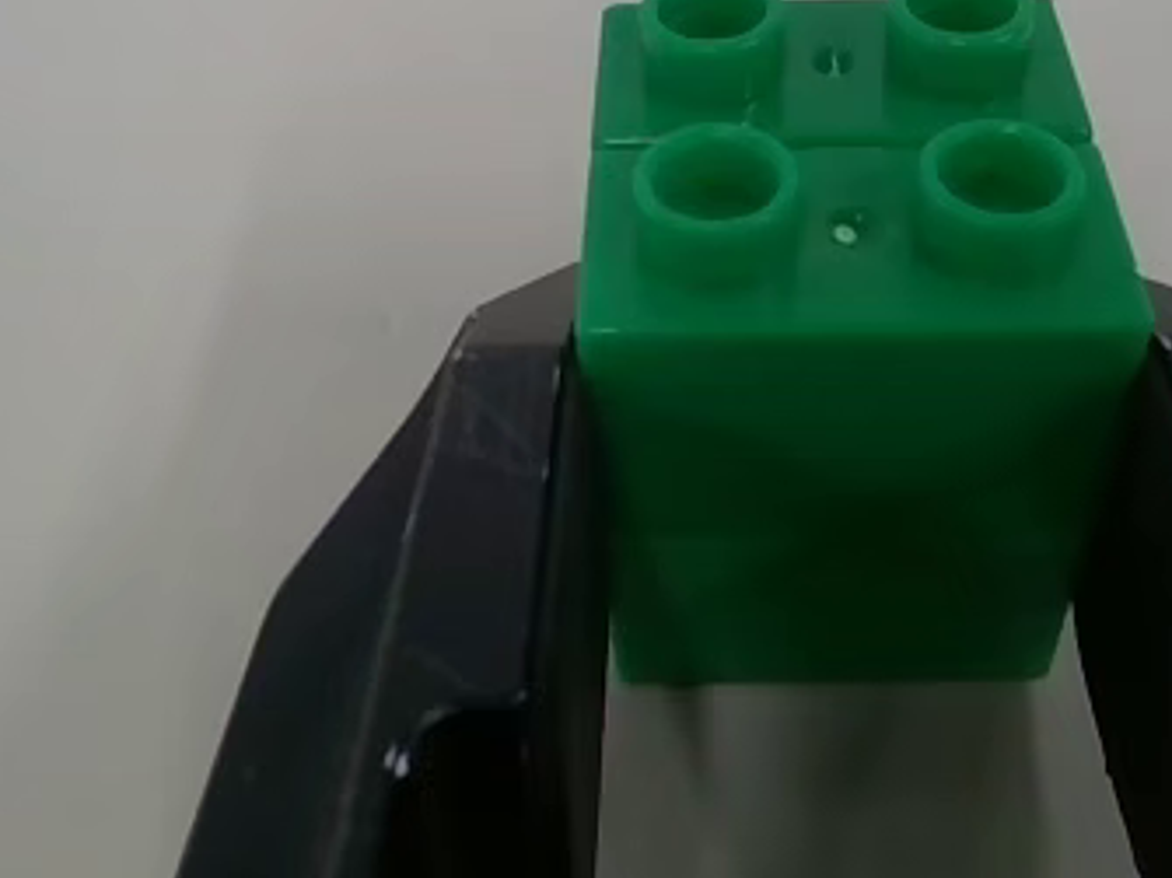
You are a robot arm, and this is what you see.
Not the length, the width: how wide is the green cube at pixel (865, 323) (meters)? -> 0.031 m.
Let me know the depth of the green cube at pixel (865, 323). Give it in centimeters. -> 7.4 cm.
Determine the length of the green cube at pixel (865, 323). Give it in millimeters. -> 46 mm.
